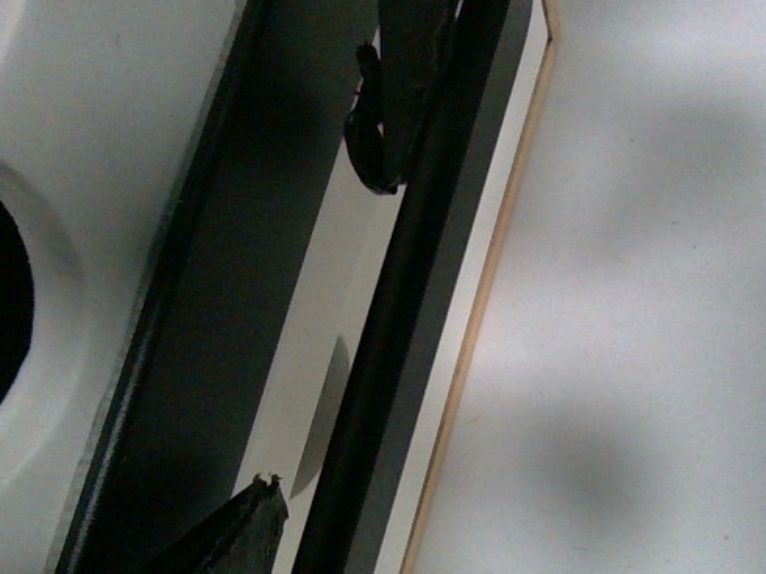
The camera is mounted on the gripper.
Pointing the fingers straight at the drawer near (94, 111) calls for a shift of 2.0 inches left and 2.3 inches up.
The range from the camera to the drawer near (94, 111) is 2.8 inches.
